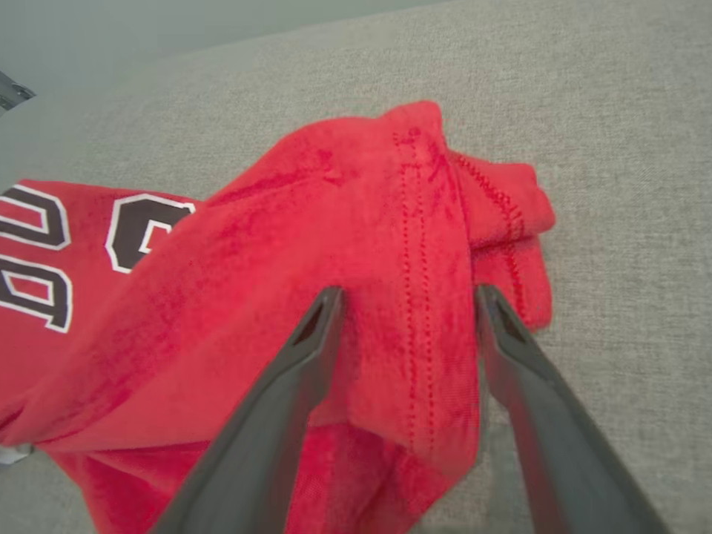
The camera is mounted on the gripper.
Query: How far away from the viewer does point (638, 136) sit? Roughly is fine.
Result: roughly 0.14 metres
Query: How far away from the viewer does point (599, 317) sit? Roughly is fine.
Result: roughly 0.12 metres
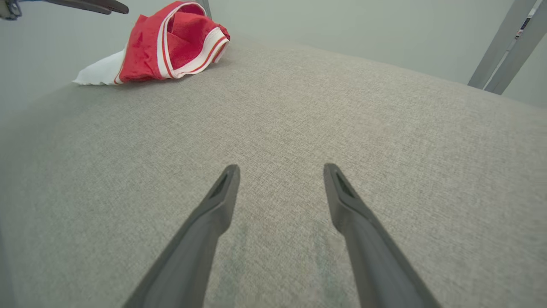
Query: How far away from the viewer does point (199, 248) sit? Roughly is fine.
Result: roughly 0.07 metres
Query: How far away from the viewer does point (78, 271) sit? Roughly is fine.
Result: roughly 0.14 metres
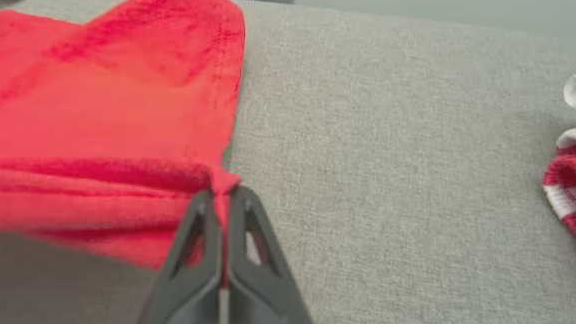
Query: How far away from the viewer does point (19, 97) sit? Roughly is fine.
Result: roughly 0.28 metres
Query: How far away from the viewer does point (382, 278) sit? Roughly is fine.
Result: roughly 0.25 metres
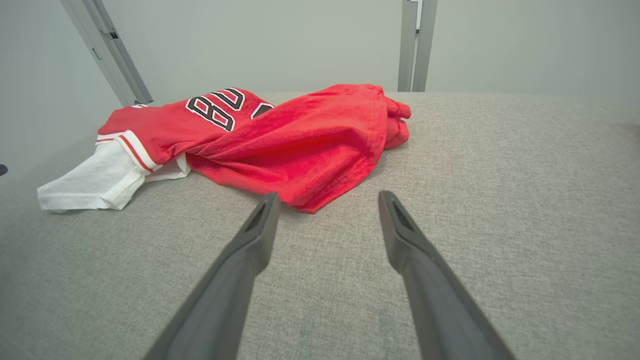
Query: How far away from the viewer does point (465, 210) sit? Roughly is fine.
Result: roughly 0.19 metres
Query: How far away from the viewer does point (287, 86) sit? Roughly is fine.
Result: roughly 0.79 metres
